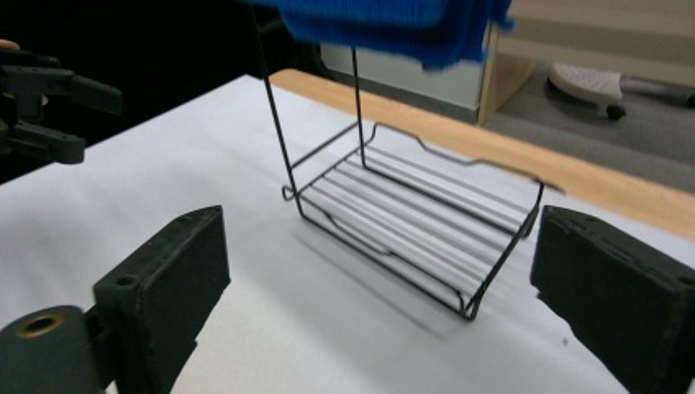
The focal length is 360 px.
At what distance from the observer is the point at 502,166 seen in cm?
40.9

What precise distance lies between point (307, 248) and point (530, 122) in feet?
5.011

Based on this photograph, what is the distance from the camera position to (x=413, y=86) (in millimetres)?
1693

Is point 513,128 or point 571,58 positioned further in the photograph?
point 513,128

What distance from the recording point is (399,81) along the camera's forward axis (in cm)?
173.1

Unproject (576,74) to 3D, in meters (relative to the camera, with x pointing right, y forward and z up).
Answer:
(1.044, 1.610, 0.555)

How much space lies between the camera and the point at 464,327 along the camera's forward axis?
27.4 centimetres

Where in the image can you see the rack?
[410, 229]

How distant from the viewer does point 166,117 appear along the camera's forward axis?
58.8 centimetres

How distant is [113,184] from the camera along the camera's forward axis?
46.2cm

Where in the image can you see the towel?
(386, 25)

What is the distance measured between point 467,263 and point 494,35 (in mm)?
1317

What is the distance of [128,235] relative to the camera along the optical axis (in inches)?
15.28

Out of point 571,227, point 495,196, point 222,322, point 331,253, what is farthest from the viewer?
point 495,196

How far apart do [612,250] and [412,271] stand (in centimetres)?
25.0

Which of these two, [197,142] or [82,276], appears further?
[197,142]

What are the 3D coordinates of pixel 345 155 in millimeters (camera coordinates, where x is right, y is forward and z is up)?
(-2, 462, 54)

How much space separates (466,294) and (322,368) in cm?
13.0

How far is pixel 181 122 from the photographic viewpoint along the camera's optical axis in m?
0.571
